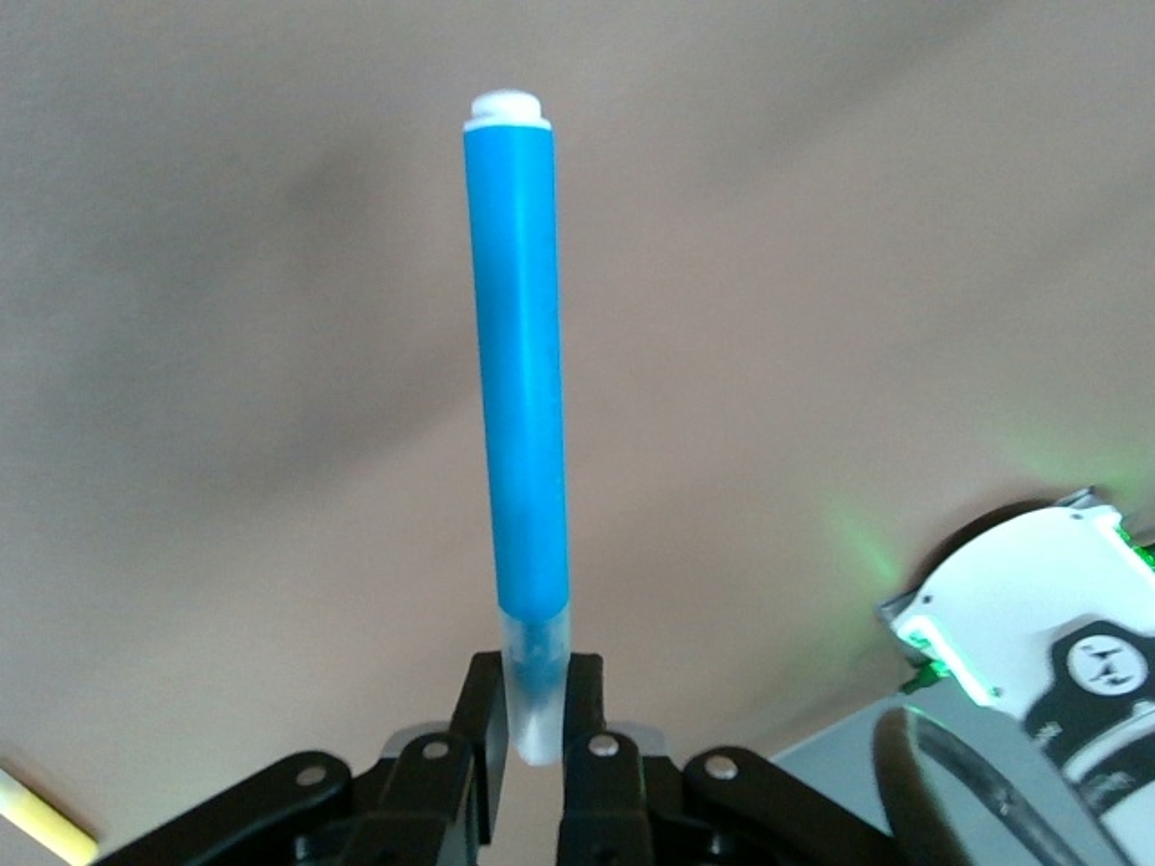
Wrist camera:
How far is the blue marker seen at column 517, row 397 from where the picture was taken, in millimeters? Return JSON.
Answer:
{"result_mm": 122}
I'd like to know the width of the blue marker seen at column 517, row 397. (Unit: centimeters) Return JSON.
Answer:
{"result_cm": 1.4}
